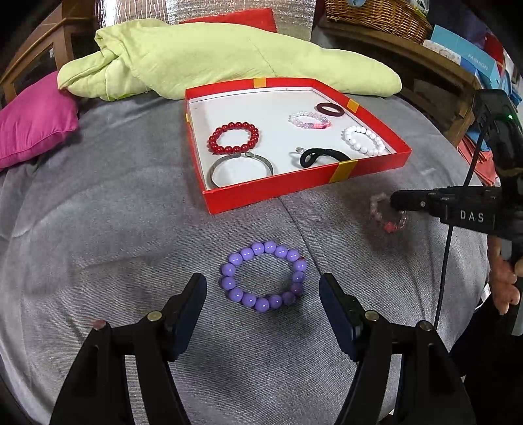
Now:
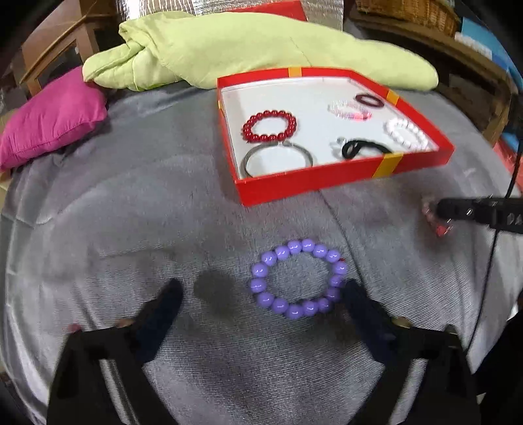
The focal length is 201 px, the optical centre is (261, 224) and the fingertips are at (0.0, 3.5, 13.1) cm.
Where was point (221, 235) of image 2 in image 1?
[192, 241]
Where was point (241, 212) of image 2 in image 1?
[208, 219]
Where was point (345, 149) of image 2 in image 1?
[303, 158]
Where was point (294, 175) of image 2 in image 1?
[256, 184]
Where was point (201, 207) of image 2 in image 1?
[172, 216]
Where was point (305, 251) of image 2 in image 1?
[268, 252]
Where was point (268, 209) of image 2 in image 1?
[233, 215]
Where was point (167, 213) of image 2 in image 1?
[142, 223]
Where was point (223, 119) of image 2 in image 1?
[190, 132]
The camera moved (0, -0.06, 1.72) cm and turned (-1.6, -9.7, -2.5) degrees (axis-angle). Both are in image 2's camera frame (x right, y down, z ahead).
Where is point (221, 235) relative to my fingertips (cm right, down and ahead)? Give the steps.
Match in image 1: (192, 241)
Lens distortion: small
With the camera's turn undone = (192, 241) rotated by (1.6, 9.7, 2.5) degrees = (228, 233)
Parallax in x = 228 - 221 = 7 px, too small to triangulate
Depth ≈ 14.3 cm
Right of the camera = (x - centre x) * depth / focal length = (221 - 261) * 14.3 / 201 = -2.8 cm
Down from the camera = (y - centre y) * depth / focal length = (235 - 224) * 14.3 / 201 = 0.8 cm
From the fingertips = (right, down, depth) - fingertips = (-2.8, 0.8, 14.3) - (0.0, 3.5, 13.1) = (-2.8, -2.7, 1.2) cm
Would the fingertips close on that exact spot? no
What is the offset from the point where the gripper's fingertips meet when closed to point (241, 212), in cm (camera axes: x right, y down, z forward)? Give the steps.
Match in image 1: (208, 219)
Lens distortion: small
With the camera's turn undone = (208, 219) rotated by (1.6, 9.7, 2.5) degrees = (243, 212)
Parallax in x = 243 - 241 = 2 px, too small to triangulate
Depth ≈ 15.4 cm
Right of the camera = (x - centre x) * depth / focal length = (241 - 261) * 15.4 / 201 = -1.5 cm
Down from the camera = (y - centre y) * depth / focal length = (212 - 224) * 15.4 / 201 = -0.9 cm
From the fingertips = (right, down, depth) - fingertips = (-1.5, -0.9, 15.4) - (0.0, 3.5, 13.1) = (-1.5, -4.4, 2.3) cm
Would the fingertips close on that exact spot? no
